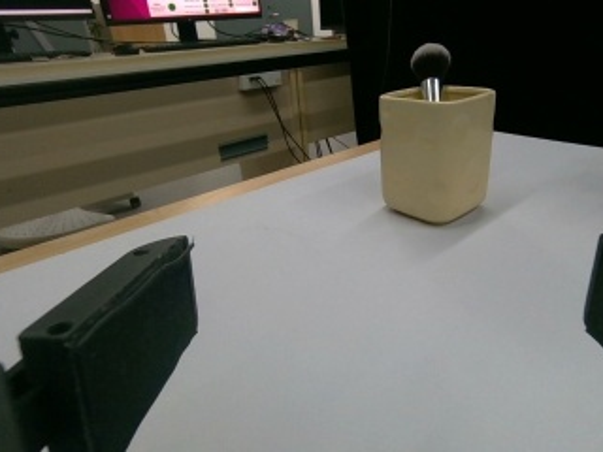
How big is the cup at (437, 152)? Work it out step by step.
Actual size ~ 10.2 cm
Edges: (437, 102), (437, 223)
Size in the image = 223 - 102 = 121 px
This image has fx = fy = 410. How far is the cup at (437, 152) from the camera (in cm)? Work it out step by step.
Depth = focal length * actual size / size in the image = 410 * 10.2 / 121 = 34.6 cm
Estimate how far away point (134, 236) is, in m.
0.383
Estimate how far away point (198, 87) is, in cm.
137.1
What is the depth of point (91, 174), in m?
1.256
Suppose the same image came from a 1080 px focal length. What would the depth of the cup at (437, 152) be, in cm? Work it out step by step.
Depth = focal length * actual size / size in the image = 1080 * 10.2 / 121 = 91.0 cm
